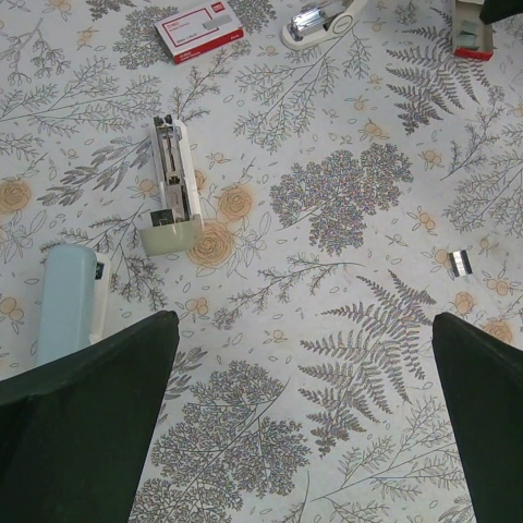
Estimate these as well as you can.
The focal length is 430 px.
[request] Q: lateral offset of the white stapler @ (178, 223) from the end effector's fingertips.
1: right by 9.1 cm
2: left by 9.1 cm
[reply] 2
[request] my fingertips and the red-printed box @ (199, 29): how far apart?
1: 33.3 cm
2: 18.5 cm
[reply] 1
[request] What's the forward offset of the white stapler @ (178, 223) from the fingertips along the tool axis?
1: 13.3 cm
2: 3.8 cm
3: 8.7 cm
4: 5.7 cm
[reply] 1
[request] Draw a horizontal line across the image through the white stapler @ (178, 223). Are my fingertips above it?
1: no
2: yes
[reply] 1
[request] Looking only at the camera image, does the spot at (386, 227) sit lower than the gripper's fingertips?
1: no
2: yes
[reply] 1
